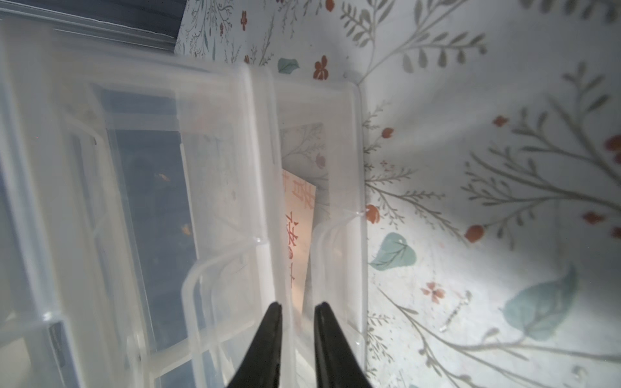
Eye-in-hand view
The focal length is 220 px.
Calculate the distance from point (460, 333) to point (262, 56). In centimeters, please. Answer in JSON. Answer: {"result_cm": 24.3}
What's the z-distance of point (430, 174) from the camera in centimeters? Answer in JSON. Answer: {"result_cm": 10.7}
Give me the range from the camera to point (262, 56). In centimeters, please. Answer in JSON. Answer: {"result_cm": 21.1}
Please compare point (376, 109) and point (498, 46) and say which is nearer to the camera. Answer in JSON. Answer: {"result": "point (498, 46)"}
